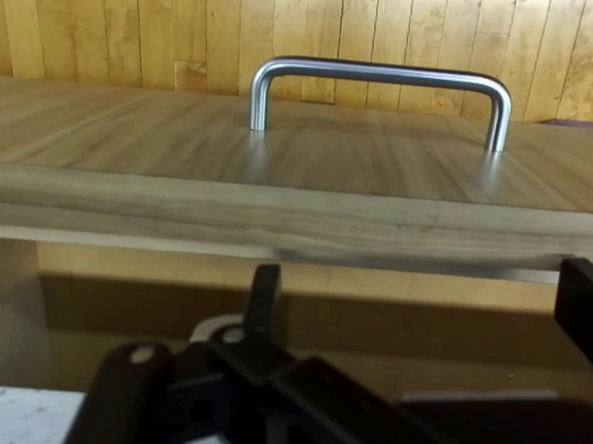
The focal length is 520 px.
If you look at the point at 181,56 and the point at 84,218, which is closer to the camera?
the point at 84,218

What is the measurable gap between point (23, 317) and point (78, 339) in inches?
1.34

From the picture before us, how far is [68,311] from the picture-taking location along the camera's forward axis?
0.289 meters

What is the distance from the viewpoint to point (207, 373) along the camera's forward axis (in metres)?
0.113

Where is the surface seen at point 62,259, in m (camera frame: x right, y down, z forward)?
(-0.124, 0.020, 0.281)

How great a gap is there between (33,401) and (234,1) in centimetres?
81.0

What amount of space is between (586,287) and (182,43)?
0.849 metres

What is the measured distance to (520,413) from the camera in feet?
0.297

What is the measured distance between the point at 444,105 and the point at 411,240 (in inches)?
31.46

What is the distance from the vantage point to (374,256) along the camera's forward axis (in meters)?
0.150

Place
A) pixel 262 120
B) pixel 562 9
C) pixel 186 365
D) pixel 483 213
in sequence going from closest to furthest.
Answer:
pixel 186 365 → pixel 483 213 → pixel 262 120 → pixel 562 9

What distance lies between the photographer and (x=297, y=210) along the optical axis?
5.78 inches

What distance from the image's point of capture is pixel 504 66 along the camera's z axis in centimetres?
85.5

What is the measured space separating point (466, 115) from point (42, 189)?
0.843 metres

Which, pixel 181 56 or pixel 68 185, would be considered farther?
pixel 181 56

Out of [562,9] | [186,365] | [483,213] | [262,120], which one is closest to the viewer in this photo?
[186,365]

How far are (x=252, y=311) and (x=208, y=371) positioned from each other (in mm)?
20

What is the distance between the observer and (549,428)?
86 millimetres

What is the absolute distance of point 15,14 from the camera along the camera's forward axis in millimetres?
887

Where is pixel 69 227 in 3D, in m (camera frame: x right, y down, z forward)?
(-0.065, 0.002, 0.153)

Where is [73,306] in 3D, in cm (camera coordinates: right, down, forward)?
(-12.1, 4.6, 28.8)

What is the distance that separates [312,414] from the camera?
0.084 metres

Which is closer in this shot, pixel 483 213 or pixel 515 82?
pixel 483 213
